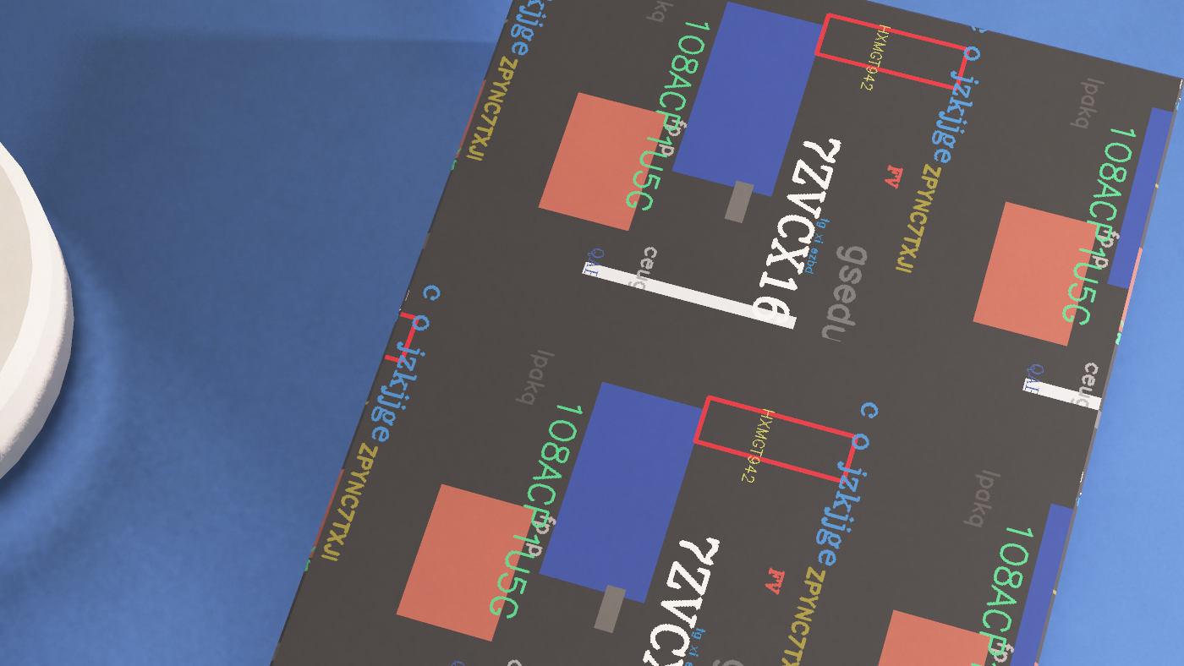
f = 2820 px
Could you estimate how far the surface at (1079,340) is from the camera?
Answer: 25.0 inches
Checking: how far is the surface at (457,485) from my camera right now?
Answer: 24.6 inches
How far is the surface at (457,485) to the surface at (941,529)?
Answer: 4.2 inches
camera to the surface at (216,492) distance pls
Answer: 27.2 inches
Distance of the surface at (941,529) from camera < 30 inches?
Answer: yes
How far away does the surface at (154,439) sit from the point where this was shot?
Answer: 27.4 inches
